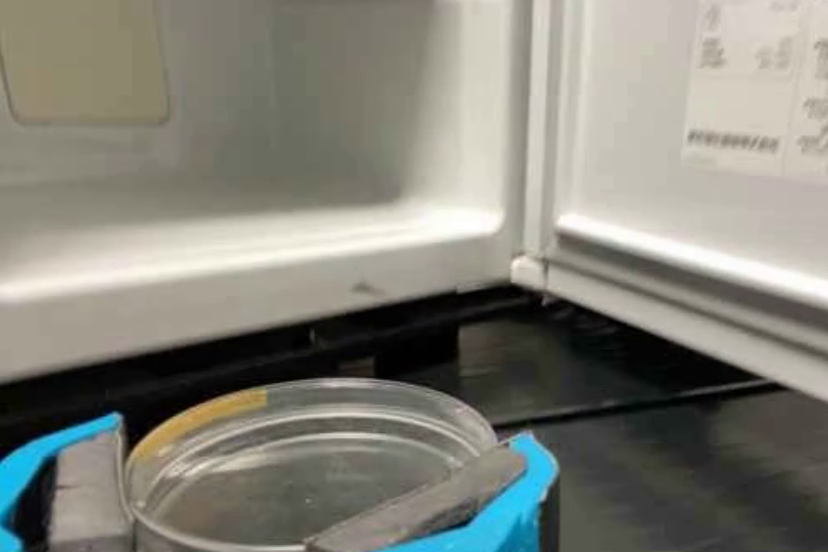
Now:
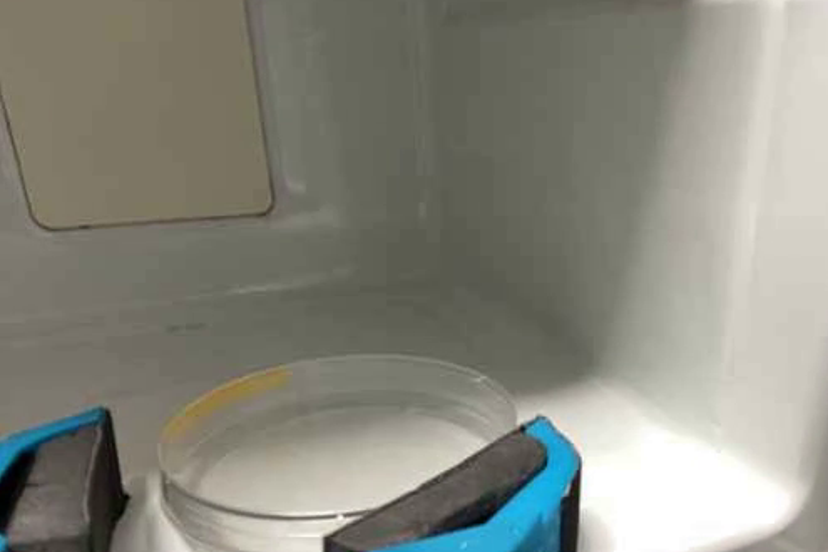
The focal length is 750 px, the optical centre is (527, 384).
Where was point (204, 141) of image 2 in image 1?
[128, 71]
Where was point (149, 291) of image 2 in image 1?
[84, 171]
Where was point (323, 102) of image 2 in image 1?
[206, 53]
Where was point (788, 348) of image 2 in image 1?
[490, 145]
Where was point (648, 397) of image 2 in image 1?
[430, 200]
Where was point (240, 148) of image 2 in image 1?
[150, 77]
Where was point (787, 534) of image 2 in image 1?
[497, 235]
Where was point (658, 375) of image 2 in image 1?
[435, 185]
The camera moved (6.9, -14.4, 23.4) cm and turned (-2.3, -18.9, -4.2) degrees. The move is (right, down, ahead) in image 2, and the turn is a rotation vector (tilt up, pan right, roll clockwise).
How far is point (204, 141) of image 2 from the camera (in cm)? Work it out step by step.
Same point in image 1: (128, 71)
Lens distortion: small
With the camera's turn undone = (128, 71) rotated by (2.3, 18.9, 4.2) degrees = (425, 52)
Parallax in x = 425 − 204 = 221 px
Pixels from centre = 425 − 527 = -102 px
Depth = (focal length × move right − pixels from centre × move ahead) / parallax = (750 × 6.9 − (-102) × 23.4) / 221 = (5175 − (-2386.8)) / 221 = 7561.8 / 221 = 34.2 cm
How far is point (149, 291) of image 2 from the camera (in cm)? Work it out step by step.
Same point in image 1: (84, 171)
Lens distortion: small
With the camera's turn undone = (84, 171) rotated by (2.3, 18.9, 4.2) degrees = (384, 145)
Parallax in x = 384 − 149 = 235 px
Pixels from centre = 384 − 527 = -143 px
Depth = (focal length × move right − pixels from centre × move ahead) / parallax = (750 × 6.9 − (-143) × 23.4) / 235 = (5175 − (-3346.2)) / 235 = 8521.2 / 235 = 36.3 cm
